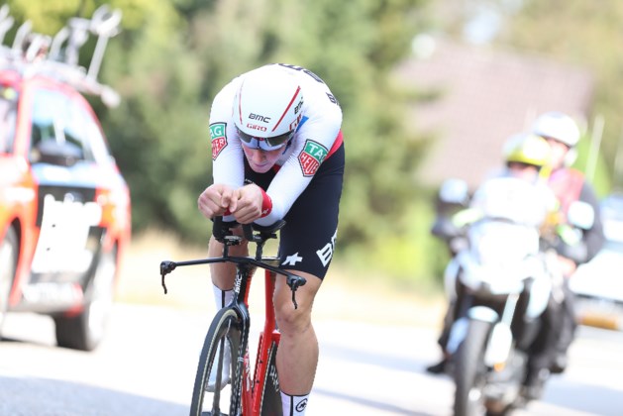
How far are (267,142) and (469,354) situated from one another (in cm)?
663

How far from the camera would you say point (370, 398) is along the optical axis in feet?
73.2

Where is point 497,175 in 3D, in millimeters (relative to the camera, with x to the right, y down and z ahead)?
(1193, -206, 20875)

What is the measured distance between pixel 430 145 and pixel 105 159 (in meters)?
53.3

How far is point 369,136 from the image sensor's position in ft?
233

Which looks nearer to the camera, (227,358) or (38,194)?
(227,358)

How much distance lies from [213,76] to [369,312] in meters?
13.8

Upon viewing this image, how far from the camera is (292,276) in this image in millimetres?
11602

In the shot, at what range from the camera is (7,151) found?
20.2 m

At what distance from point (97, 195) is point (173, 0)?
35.3 m

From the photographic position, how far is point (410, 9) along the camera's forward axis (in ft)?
245

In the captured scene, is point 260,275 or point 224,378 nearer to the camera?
point 224,378

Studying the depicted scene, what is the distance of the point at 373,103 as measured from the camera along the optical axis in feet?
237

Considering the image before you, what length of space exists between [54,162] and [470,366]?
3.30 metres

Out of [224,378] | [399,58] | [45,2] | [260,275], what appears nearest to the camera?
[224,378]

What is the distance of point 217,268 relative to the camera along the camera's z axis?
13.2 m

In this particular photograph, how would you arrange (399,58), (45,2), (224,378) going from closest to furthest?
(224,378) < (45,2) < (399,58)

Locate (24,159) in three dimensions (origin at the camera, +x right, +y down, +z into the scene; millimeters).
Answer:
(-1790, -299, 20312)

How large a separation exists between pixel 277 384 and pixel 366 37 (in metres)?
56.6

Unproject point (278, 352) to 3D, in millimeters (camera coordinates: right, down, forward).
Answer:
(-131, 577, 13047)

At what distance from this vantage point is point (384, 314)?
46.7 m

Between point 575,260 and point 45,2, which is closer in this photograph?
point 575,260

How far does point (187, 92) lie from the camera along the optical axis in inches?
2319
